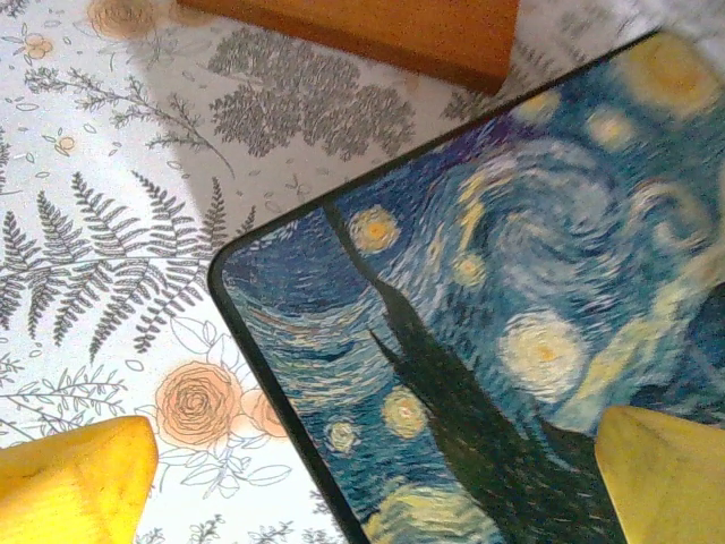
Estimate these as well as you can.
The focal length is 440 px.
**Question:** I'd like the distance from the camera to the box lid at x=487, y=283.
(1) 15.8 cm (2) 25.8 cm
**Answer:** 1

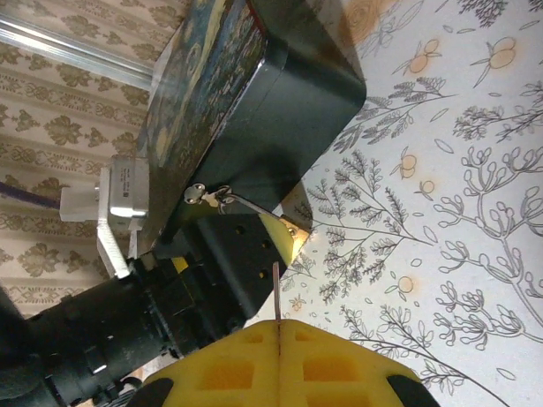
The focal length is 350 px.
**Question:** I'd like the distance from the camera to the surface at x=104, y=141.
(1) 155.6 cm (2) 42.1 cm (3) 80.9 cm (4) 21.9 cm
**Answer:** 3

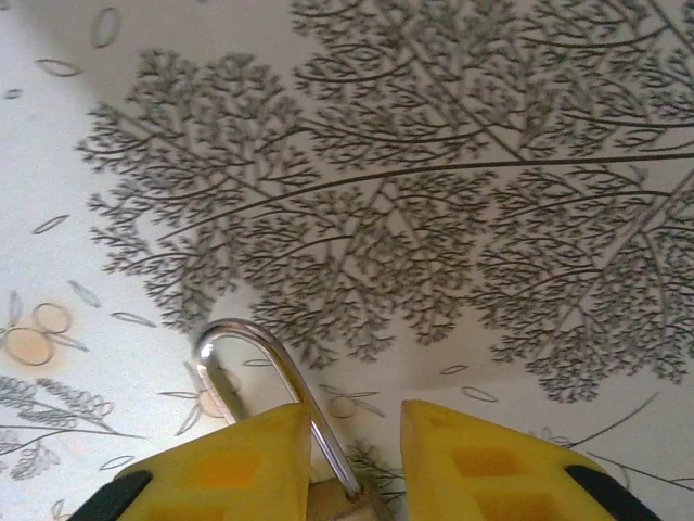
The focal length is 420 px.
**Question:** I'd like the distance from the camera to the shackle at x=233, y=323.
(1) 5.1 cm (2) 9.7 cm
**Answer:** 2

